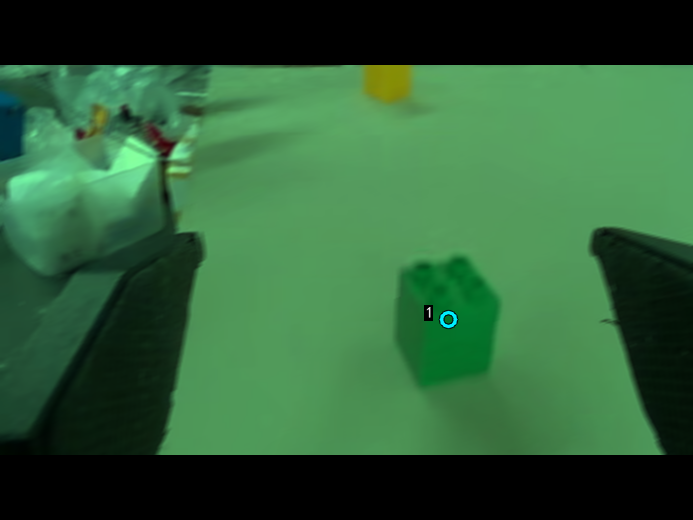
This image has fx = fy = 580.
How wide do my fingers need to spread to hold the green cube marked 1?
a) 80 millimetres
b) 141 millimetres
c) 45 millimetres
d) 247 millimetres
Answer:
c) 45 millimetres
